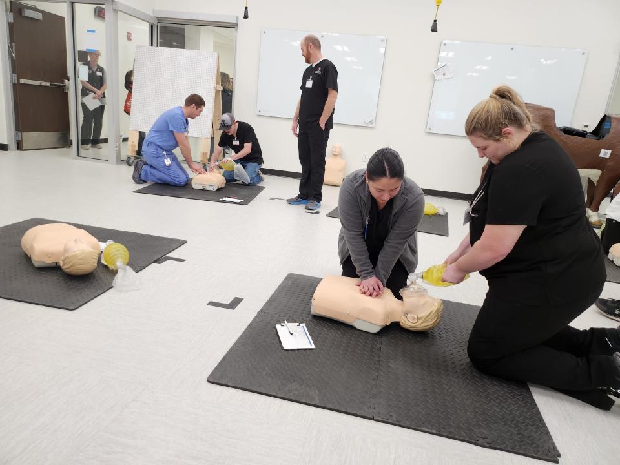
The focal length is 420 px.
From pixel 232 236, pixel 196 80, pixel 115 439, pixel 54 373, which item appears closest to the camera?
pixel 115 439

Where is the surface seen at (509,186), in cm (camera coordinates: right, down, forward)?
(62, -14, 132)

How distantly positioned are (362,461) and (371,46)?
5079mm

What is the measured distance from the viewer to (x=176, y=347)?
1.60 meters

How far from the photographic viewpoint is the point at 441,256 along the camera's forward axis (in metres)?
2.99

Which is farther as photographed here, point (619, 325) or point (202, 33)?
point (202, 33)

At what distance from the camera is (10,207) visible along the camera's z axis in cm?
311

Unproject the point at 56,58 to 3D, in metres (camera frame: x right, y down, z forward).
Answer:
(-3.70, -2.54, 6.20)

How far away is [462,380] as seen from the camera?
5.17ft

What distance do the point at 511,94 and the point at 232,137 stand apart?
3.90 meters

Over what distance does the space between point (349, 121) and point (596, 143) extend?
274cm

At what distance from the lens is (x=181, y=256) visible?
2516 millimetres

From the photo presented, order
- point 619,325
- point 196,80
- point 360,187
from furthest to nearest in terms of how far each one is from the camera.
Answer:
point 196,80, point 619,325, point 360,187

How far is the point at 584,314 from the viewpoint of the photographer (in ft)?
7.63

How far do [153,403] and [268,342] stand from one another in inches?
19.9

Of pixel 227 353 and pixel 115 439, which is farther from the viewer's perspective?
pixel 227 353

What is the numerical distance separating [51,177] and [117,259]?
2760 millimetres

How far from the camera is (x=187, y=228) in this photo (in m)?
3.03

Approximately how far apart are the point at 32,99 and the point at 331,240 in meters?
5.20

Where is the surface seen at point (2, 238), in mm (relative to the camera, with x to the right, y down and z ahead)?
(-1798, 36, 2482)

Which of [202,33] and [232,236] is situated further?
[202,33]

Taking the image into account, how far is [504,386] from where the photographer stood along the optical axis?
1.57 metres

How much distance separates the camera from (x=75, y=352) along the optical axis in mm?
1510
